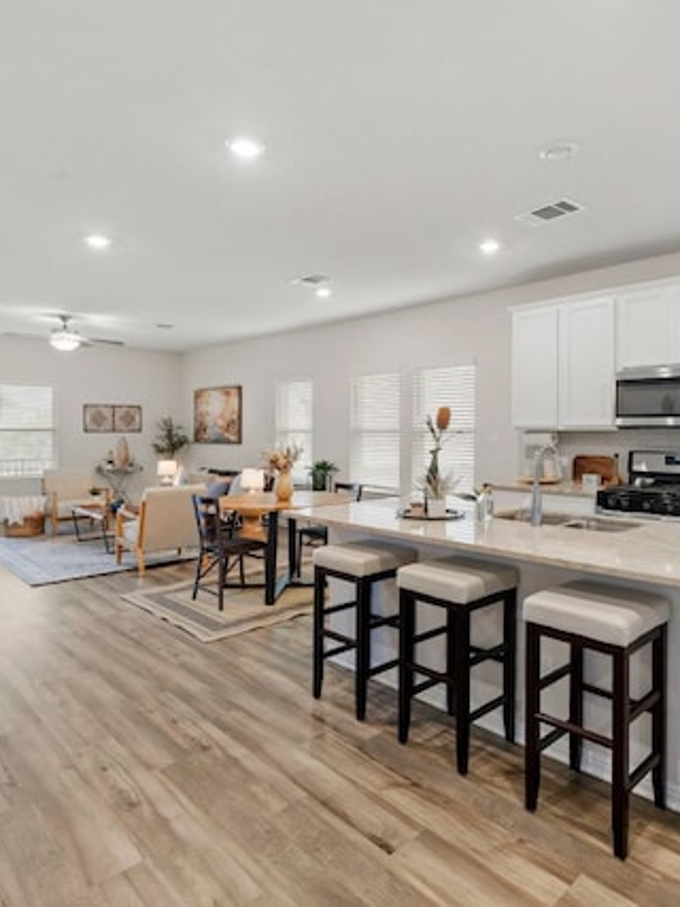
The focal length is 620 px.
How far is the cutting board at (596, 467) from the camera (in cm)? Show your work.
Opposite edges: (571, 469), (619, 470)
Physical size ≈ 38.3 cm
Apparent size = √((619 - 571)² + (470 - 469)²) = 48 px
Depth = focal length · physical size / apparent size = 620 · 38.3 / 48 = 494.7 cm
